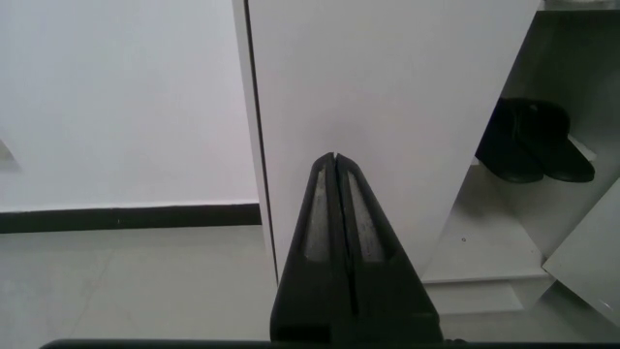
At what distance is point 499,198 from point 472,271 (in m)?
0.210

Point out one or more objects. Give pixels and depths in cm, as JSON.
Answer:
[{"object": "black slippers", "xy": [533, 141], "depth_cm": 45.0}]

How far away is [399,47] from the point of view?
267 mm

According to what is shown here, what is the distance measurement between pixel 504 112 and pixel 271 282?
0.525 meters

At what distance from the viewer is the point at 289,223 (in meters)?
0.391

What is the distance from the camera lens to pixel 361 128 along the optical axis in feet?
1.035

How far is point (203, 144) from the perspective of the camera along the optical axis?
25.09 inches

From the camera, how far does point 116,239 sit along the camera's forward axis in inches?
29.66

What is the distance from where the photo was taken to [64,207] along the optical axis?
0.729m

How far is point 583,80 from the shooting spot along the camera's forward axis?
471 mm

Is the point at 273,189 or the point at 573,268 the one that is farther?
the point at 573,268

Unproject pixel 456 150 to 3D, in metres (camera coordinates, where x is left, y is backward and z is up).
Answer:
(-0.162, -0.347, 0.030)

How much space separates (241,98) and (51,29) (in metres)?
0.303

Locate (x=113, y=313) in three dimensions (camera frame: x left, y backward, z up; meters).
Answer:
(0.389, -0.631, -0.271)

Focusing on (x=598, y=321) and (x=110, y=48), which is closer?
(x=110, y=48)

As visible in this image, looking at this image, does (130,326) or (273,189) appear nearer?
(273,189)

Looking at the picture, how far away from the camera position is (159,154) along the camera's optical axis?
65.0cm

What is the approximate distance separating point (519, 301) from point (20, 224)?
1.118 m
